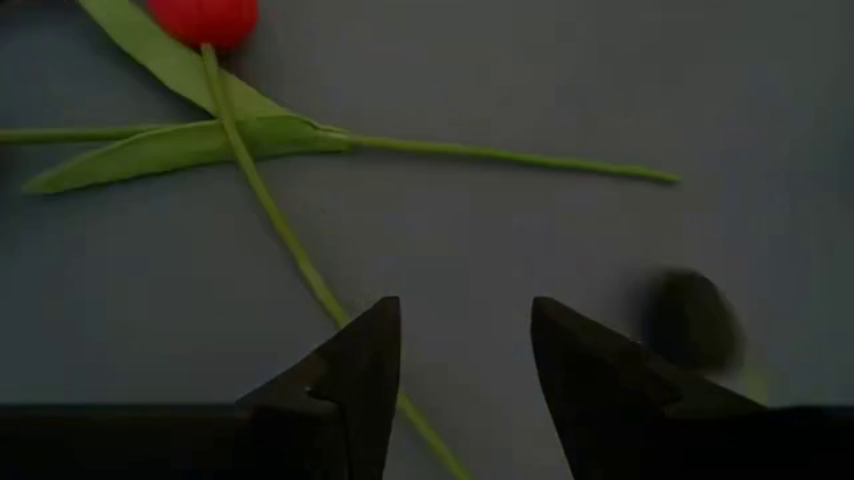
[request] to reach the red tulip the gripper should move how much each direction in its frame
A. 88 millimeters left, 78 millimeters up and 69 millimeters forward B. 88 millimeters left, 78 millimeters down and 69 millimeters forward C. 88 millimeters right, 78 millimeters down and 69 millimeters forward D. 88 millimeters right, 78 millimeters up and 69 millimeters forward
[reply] A
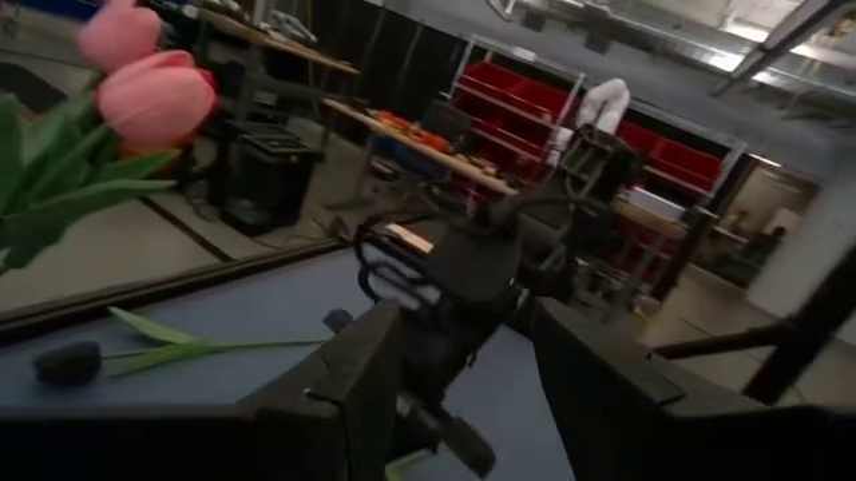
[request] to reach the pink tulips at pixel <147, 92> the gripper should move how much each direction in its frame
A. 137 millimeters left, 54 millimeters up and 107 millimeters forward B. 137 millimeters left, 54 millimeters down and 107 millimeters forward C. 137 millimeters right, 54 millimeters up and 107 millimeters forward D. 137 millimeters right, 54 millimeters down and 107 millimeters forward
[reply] A
